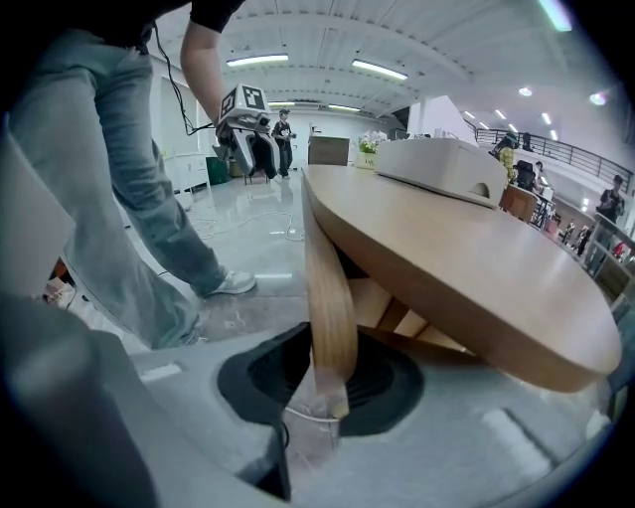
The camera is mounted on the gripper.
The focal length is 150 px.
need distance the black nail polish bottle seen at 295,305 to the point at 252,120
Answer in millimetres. No black nail polish bottle in view.
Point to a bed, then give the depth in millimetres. Bed not visible.
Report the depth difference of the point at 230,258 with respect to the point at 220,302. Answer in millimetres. 253 mm.
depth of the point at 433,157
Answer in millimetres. 180 mm.
